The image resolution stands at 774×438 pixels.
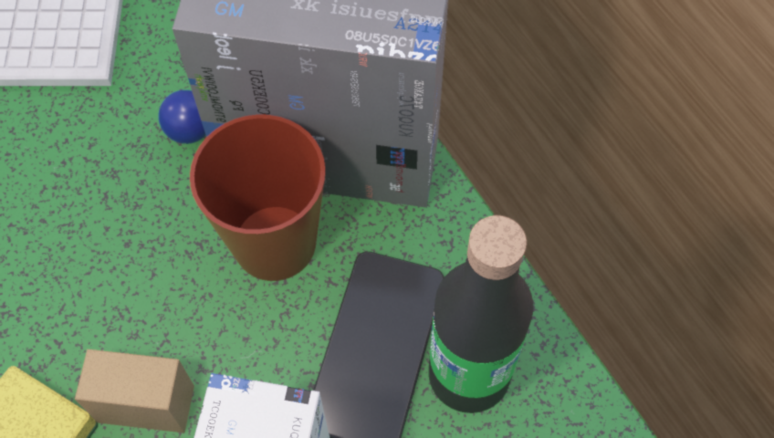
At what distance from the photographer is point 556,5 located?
126.3 centimetres

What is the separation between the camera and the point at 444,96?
5.820 ft

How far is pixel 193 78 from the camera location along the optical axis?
2.312ft

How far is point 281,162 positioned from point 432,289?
14.6 cm

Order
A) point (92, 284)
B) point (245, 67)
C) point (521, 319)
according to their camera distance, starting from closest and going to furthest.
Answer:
point (521, 319) < point (245, 67) < point (92, 284)

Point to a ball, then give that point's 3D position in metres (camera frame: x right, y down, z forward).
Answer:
(181, 118), at (-0.159, -0.078, 0.816)

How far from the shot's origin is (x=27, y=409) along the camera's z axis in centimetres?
72.9

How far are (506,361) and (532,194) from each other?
998 mm

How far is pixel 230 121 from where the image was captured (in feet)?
2.38

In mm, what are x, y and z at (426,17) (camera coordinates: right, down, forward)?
(25, -125, 658)

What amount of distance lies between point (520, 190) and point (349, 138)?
960 mm

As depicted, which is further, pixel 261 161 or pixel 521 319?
pixel 261 161

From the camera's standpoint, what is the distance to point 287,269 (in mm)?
778

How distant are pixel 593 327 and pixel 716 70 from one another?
724 millimetres

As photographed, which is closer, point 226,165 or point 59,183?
point 226,165

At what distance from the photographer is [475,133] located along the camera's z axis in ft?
5.69

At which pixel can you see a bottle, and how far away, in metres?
[481, 319], 0.609 metres

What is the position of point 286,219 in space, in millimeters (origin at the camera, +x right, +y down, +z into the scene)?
(-78, 0, 817)

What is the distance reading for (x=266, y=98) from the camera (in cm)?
71.3
